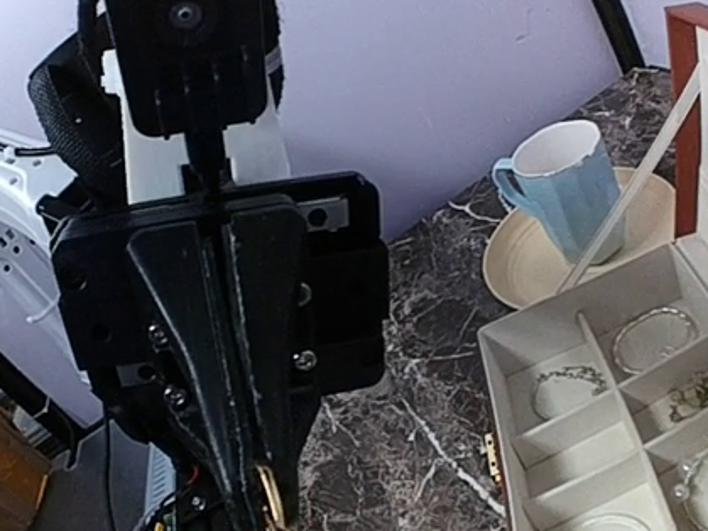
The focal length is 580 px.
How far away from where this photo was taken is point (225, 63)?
0.13 metres

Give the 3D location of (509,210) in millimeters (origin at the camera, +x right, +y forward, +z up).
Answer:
(178, 646, 63)

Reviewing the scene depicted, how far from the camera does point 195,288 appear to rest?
131 mm

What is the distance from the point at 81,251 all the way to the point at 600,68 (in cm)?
82.8

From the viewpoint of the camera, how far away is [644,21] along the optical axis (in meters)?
0.70

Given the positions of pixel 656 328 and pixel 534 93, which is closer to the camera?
pixel 656 328

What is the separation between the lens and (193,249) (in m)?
0.14

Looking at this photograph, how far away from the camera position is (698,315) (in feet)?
1.22

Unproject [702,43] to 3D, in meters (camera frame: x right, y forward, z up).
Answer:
(0.217, 0.297, 0.136)

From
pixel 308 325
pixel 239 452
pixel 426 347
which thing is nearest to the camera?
pixel 239 452

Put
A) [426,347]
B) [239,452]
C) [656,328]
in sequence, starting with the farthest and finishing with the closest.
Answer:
[426,347] > [656,328] > [239,452]

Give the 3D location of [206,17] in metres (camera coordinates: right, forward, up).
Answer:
(-0.032, 0.120, 0.056)

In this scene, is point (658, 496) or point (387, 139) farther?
point (387, 139)

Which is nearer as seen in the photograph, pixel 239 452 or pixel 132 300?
pixel 239 452

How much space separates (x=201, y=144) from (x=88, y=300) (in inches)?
2.20

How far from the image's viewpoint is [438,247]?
0.67 meters

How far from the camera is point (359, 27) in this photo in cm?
67.3

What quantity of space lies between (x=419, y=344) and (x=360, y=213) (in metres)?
0.39

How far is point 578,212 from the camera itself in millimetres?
453

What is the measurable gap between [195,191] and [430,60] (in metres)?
0.61

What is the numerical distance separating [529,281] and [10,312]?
2.153ft

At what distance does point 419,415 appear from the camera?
486mm

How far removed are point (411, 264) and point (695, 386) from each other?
0.38 m
